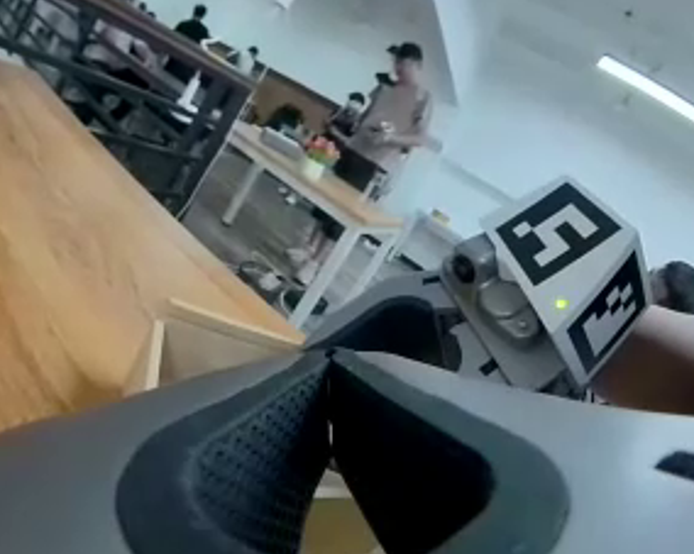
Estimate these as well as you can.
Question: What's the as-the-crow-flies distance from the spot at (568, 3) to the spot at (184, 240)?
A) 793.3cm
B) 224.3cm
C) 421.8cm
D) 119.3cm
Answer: C

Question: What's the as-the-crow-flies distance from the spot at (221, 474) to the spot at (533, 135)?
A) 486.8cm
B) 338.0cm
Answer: A

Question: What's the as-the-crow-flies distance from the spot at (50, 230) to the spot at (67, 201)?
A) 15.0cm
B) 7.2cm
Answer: B

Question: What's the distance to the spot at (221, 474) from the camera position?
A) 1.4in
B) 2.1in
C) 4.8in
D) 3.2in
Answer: D

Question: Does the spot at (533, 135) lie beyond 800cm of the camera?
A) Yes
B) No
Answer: B

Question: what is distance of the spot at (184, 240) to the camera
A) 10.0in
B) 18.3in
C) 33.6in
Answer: B

